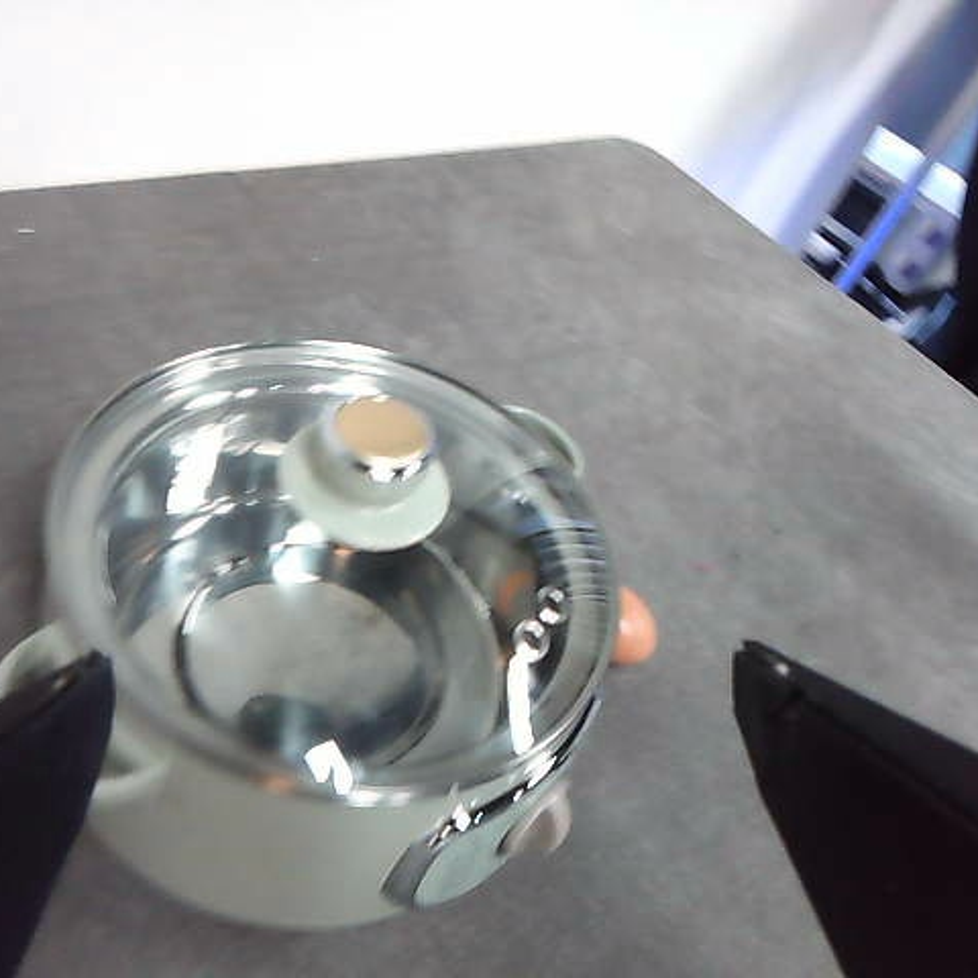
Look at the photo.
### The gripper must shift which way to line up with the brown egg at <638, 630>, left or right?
Right

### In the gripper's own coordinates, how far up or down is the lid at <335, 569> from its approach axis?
15.0 cm down

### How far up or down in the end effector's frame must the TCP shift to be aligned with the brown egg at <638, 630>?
20.0 cm down

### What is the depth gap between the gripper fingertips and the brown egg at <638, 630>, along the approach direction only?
37.2 cm

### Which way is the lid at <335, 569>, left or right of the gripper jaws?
Left

